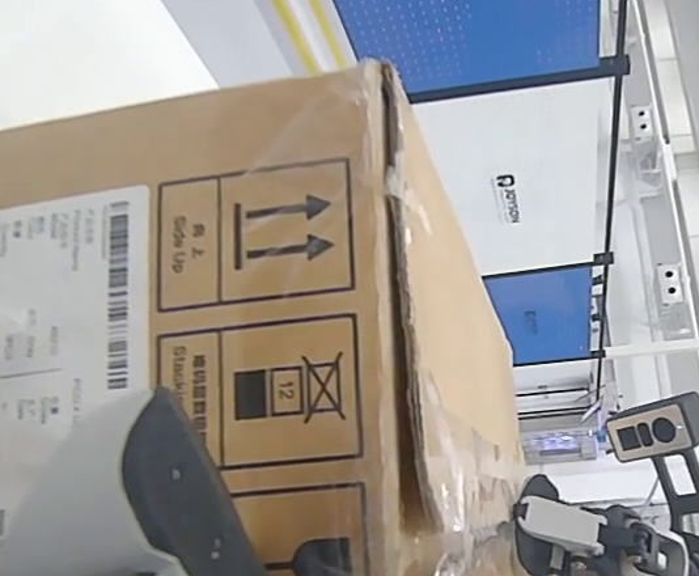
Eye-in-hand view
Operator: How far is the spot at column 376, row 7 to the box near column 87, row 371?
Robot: About 7.8 ft
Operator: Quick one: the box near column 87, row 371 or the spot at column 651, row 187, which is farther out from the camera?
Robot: The spot at column 651, row 187
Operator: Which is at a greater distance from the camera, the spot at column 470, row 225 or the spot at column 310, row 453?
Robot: The spot at column 470, row 225
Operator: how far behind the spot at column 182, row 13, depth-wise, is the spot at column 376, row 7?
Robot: About 2.1 ft
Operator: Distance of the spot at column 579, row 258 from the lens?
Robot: About 11.3 ft
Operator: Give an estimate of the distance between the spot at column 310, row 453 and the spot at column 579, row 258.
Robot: About 11.6 ft
